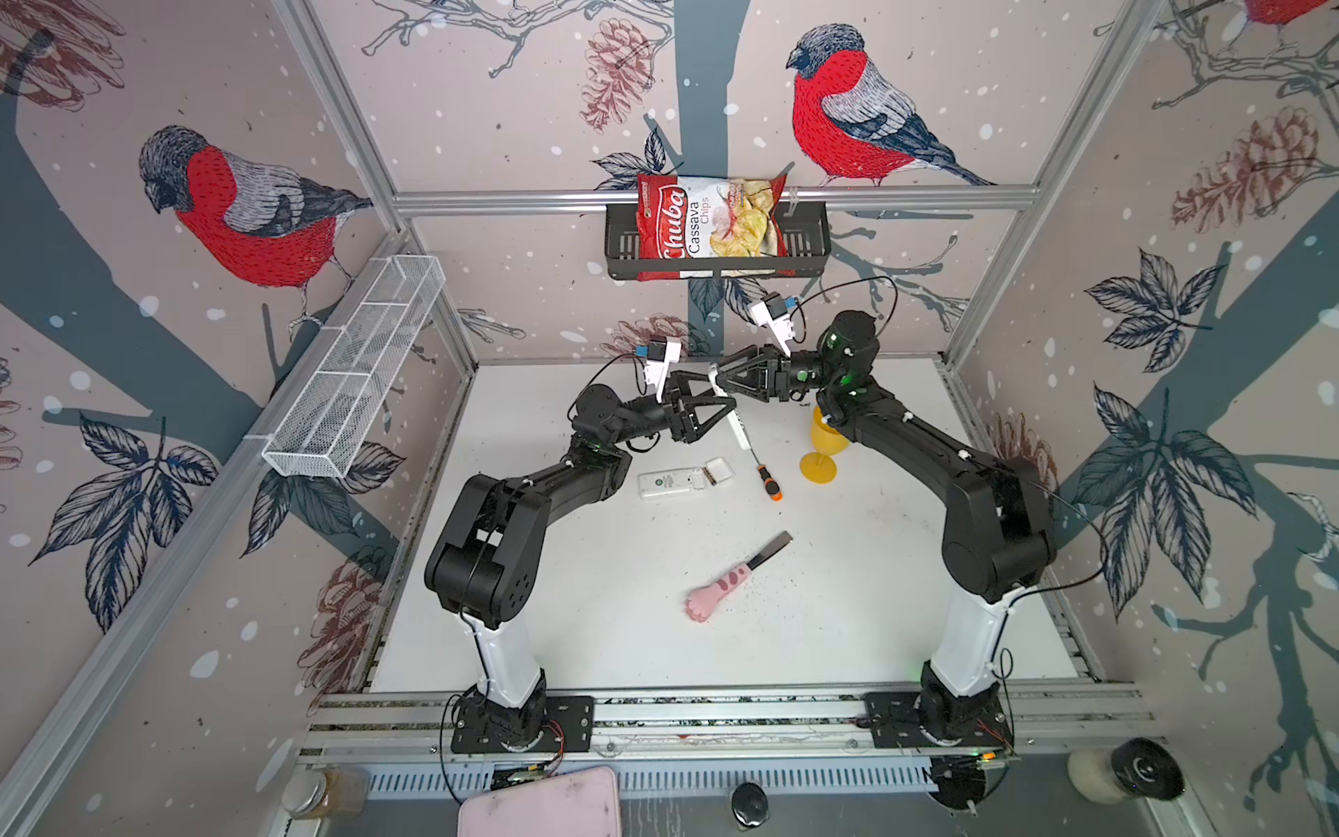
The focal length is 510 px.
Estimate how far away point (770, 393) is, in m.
0.71
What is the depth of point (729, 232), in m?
0.90
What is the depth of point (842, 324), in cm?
68.0
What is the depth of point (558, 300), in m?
1.16
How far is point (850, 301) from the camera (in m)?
1.17
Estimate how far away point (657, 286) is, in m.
1.13
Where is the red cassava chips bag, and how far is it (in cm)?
(689, 228), 88.8 cm
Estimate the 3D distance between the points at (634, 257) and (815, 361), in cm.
40.9
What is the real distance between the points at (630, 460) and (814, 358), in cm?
31.1
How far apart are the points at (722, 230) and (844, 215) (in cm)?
28.7
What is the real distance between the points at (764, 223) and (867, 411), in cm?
39.3
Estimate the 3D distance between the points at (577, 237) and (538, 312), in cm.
23.1
